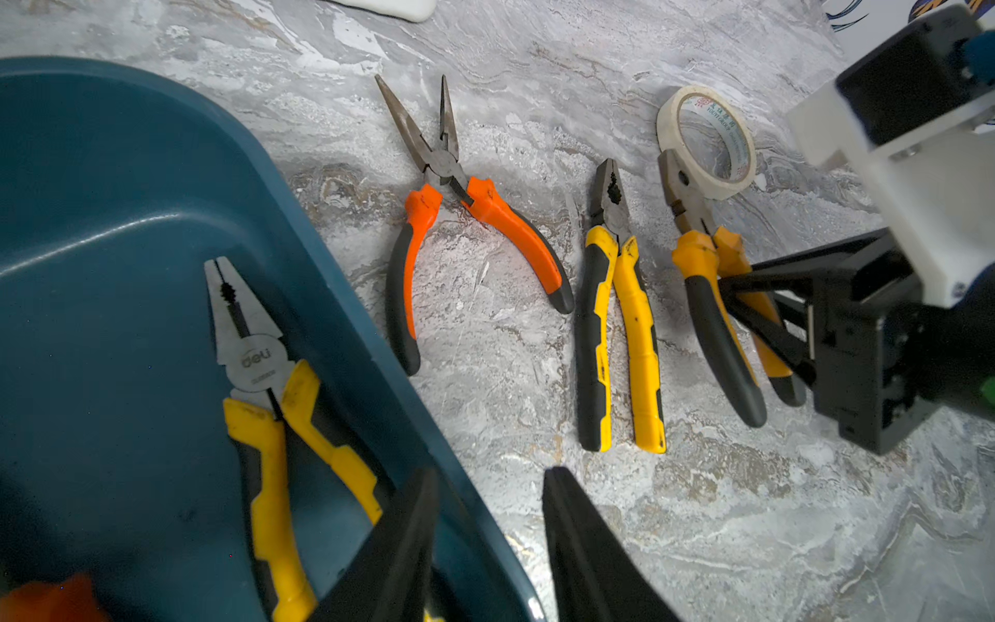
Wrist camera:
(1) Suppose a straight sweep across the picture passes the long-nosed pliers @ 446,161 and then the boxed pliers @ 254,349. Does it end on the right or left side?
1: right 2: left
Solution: 2
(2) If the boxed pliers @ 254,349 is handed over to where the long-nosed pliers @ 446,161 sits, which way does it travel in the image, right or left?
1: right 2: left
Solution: 1
